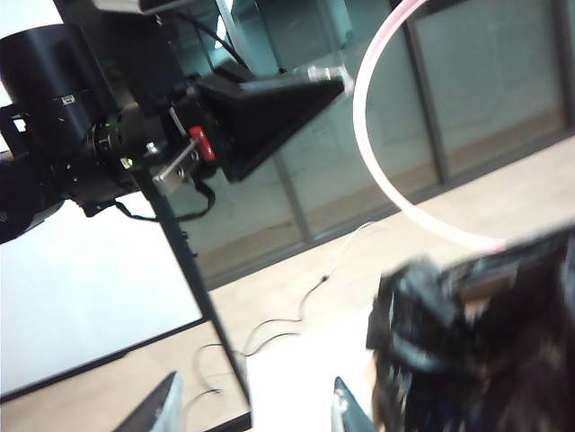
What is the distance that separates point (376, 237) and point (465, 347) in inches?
101.95

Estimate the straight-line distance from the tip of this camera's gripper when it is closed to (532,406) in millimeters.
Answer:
119

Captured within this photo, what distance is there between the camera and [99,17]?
0.702ft

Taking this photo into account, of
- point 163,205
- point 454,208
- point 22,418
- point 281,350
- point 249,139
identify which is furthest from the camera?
point 454,208

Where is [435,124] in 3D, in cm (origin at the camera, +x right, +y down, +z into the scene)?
(100.4, -63.4, 288.6)

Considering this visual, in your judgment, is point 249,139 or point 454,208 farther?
point 454,208

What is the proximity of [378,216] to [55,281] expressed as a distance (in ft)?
7.819

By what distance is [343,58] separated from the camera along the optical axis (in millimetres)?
2773

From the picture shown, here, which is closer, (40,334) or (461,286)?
(461,286)

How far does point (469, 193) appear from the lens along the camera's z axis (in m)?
2.847

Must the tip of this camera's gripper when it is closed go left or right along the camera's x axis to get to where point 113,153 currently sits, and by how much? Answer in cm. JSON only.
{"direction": "left", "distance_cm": 10.5}

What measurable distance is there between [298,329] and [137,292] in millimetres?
1207

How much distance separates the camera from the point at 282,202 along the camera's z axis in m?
2.901

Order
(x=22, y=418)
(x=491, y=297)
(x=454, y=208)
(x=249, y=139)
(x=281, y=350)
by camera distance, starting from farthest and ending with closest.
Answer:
(x=454, y=208) > (x=22, y=418) > (x=281, y=350) > (x=249, y=139) > (x=491, y=297)

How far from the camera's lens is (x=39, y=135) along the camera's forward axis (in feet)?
0.871

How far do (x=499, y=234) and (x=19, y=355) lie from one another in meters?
2.201

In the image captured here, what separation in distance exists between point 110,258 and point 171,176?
857 millimetres

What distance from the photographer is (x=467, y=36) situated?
9.075ft

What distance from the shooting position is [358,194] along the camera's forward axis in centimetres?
298.4

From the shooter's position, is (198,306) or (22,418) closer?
(198,306)

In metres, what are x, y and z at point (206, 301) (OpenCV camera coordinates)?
(-0.218, 0.219, 1.029)

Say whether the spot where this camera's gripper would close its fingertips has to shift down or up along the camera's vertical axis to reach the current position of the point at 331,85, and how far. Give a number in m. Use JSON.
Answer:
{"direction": "up", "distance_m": 0.111}

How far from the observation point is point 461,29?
2.747 metres

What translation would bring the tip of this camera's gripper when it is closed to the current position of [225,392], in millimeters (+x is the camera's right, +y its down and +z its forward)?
(-279, 729, 1672)

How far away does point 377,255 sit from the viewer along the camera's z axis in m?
2.511

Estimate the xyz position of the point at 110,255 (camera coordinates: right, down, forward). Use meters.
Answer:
(-0.438, 0.097, 0.984)

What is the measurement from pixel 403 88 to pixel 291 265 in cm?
143.7
